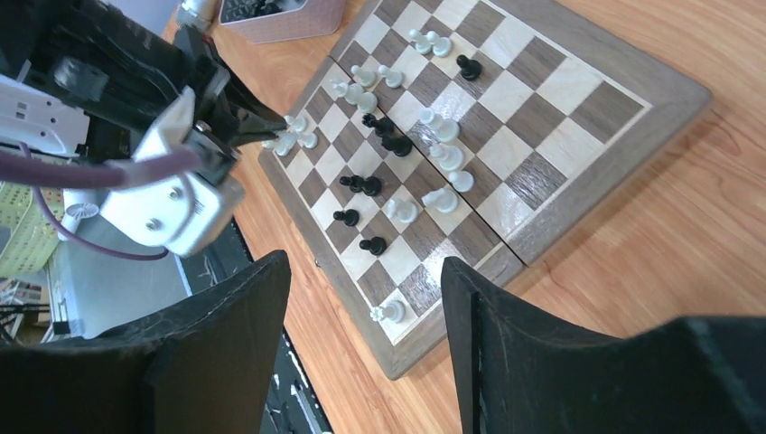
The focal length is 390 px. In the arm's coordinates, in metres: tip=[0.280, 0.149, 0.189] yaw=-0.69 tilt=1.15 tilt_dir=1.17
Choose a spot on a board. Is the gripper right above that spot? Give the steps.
Board: pixel (575, 106)
Where the gripper would land: (489, 274)
Offset right in the picture ≈ 0.066 m
Offset up in the picture ≈ 0.109 m
Picture right, in the arm's axes = (cos(yaw), sin(yaw)) = (cos(-0.69), sin(-0.69)) = (0.771, -0.637)
Picture up, in the arm's axes = (-sin(yaw), cos(yaw)) = (0.637, 0.771)
Move = offset right * picture right + offset up * picture up = 0.066 * (0.771, -0.637) + 0.109 * (0.637, 0.771) = (0.120, 0.042) m
Goal = tip + move = (0.280, 0.149) + (0.120, 0.042) = (0.400, 0.191) m
Length of the move = sqrt(0.120^2 + 0.042^2) = 0.127 m
Lined up (within 0.02 m)? 0.127 >= 0.02, so no
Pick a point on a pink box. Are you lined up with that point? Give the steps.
Pink box: pixel (312, 20)
Where the gripper would land: (489, 274)
Offset right in the picture ≈ -0.177 m
Offset up in the picture ≈ 0.275 m
Picture right, in the arm's axes = (cos(yaw), sin(yaw)) = (cos(-0.69), sin(-0.69)) = (0.771, -0.637)
Picture up, in the arm's axes = (-sin(yaw), cos(yaw)) = (0.637, 0.771)
Move = offset right * picture right + offset up * picture up = -0.177 * (0.771, -0.637) + 0.275 * (0.637, 0.771) = (0.039, 0.325) m
Goal = tip + move = (0.280, 0.149) + (0.039, 0.325) = (0.319, 0.474) m
Length of the move = sqrt(0.039^2 + 0.325^2) = 0.327 m
Lined up (within 0.02 m)? 0.327 >= 0.02, so no
